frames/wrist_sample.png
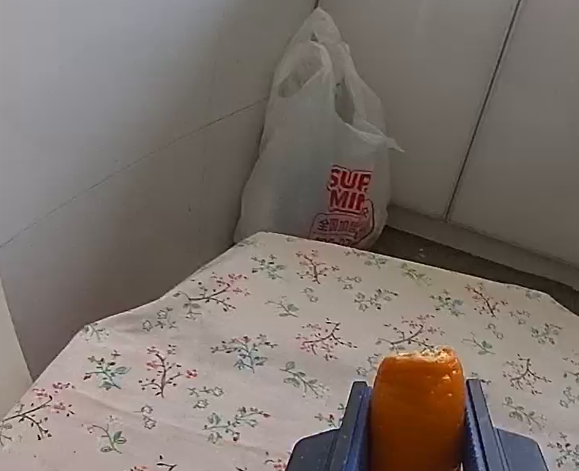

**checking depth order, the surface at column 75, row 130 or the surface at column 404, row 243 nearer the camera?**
surface at column 75, row 130

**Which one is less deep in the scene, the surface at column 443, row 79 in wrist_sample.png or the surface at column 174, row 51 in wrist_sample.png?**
surface at column 174, row 51 in wrist_sample.png

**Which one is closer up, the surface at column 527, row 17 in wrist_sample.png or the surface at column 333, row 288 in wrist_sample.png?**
surface at column 333, row 288 in wrist_sample.png

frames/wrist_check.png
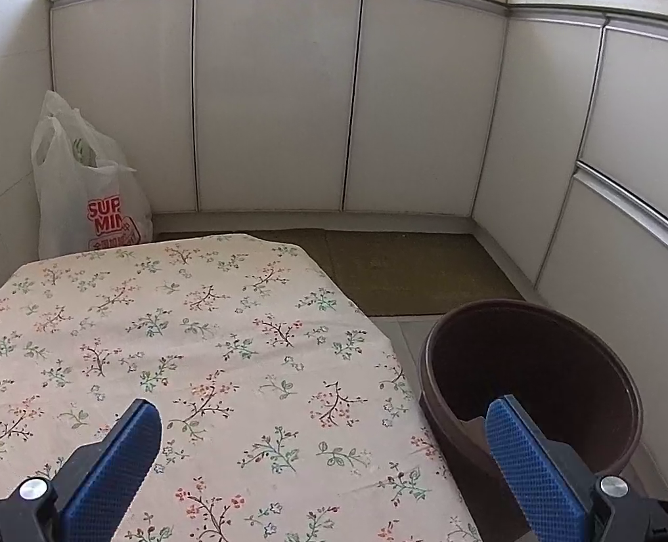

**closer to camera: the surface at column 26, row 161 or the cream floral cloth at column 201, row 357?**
cream floral cloth at column 201, row 357

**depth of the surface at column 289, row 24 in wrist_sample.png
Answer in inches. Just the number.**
35.0

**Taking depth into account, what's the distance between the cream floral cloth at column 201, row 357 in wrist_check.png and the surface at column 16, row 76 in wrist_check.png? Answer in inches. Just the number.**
32.5

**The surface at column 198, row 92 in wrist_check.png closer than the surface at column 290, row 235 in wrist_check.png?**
Yes

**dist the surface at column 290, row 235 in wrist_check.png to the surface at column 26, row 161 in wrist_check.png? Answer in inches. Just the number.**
29.7

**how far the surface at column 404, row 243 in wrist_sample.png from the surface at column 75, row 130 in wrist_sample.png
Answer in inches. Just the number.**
31.3

